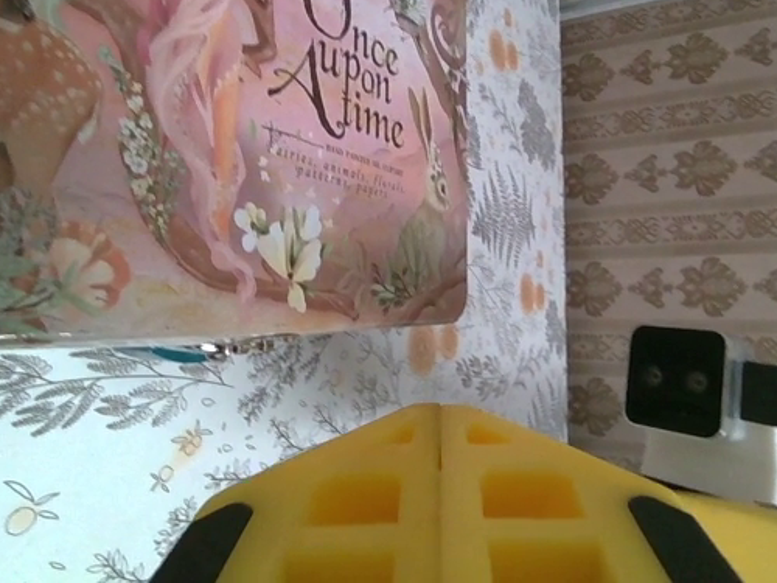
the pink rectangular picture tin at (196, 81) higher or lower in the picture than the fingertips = higher
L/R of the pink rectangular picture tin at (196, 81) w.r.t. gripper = left
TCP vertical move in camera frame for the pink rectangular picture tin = up
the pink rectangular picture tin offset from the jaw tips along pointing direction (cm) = 8.0
